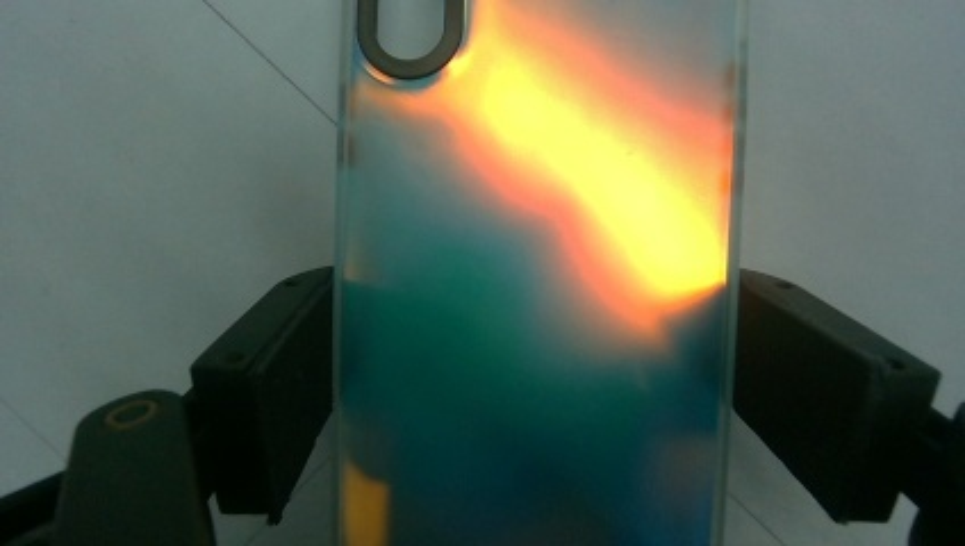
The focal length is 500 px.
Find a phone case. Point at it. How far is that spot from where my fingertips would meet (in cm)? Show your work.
Where the fingertips would meet: at (520, 301), depth ≈ 11.2 cm
Phone case: at (535, 285), depth ≈ 8.3 cm
Forward = object depth - fingertip depth = 8.3 - 11.2 = -2.9 cm
Right of the fingertips ≈ 0.0 cm
Down from the fingertips ≈ -0.4 cm
Total distance = √(forward² + right² + down²) = √((-2.9)² + 0.0² + (-0.4)²) = 2.9 cm
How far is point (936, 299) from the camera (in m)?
0.099
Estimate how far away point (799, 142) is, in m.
0.099
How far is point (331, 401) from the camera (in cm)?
8.3
